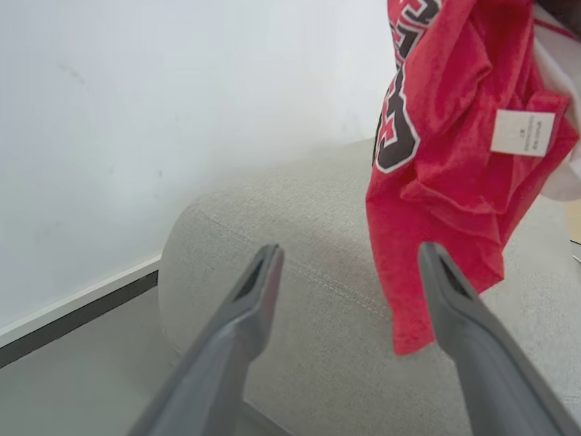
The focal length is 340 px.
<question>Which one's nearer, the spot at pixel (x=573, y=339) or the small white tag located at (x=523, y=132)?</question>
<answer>the small white tag located at (x=523, y=132)</answer>
